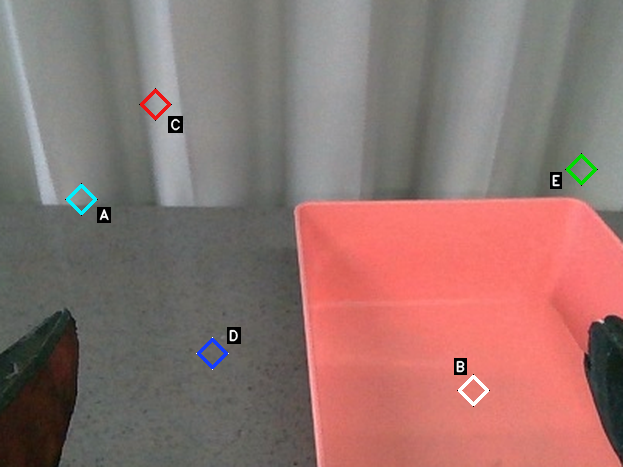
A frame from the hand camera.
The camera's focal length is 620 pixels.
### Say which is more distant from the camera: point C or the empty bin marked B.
My answer is point C.

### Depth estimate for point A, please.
Roughly 28.2 inches.

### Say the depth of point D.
20.1 inches, roughly.

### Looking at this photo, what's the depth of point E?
The camera is 28.5 inches from point E.

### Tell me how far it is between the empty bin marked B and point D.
Looks like 8.2 inches.

